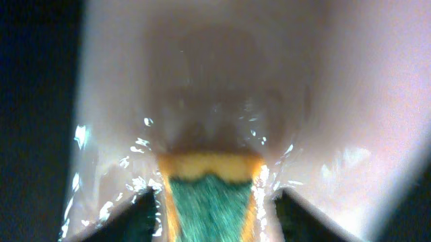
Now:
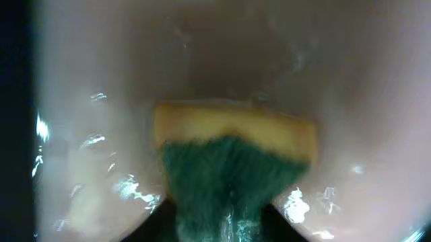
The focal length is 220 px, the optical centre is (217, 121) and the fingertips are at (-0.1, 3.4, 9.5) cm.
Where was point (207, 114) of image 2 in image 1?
[195, 160]
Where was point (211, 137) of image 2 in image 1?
[197, 175]
